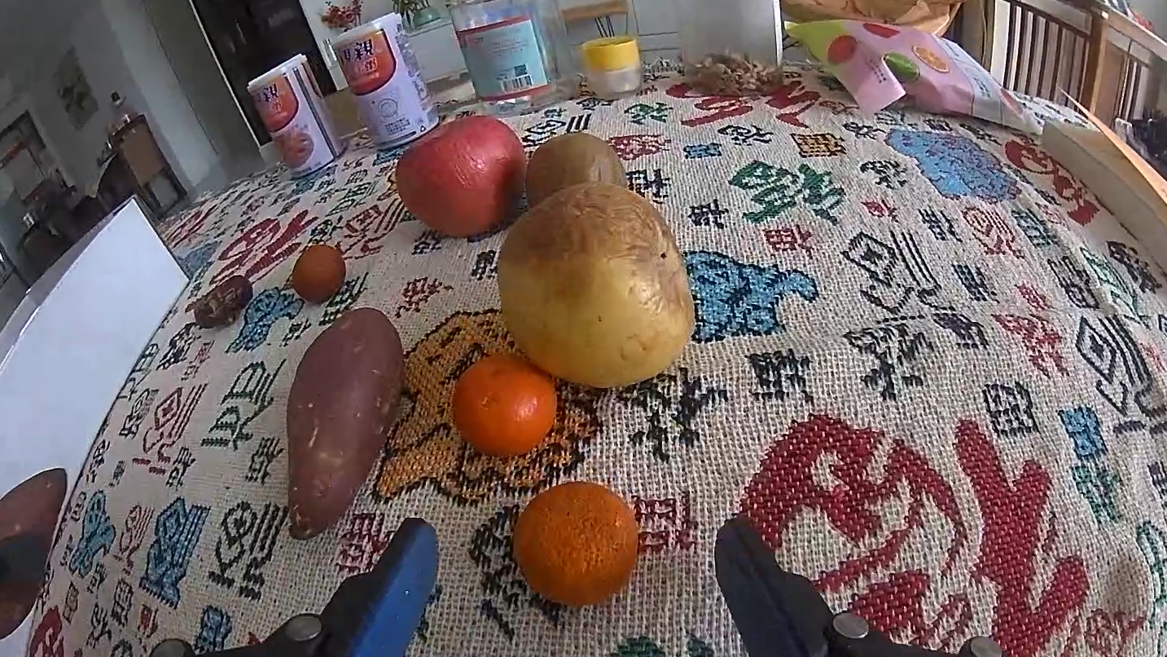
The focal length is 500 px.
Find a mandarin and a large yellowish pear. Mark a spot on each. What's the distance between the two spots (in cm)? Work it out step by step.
Mandarin: at (576, 543), depth: about 11.6 cm
Large yellowish pear: at (597, 288), depth: about 12.5 cm
Gap in the image plane: about 6.2 cm
Depth gap = 12.5 - 11.6 = 0.9 cm
Total distance = sqrt(gap in the image plane^2 + depth gap^2) = sqrt(6.2^2 + 0.9^2) = 6.3 cm
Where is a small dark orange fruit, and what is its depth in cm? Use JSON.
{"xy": [318, 274], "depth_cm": 23.2}
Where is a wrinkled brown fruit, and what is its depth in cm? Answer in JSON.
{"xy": [222, 302], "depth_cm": 25.0}
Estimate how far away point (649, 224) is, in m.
0.135
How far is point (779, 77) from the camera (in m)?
0.313
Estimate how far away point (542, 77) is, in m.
0.343
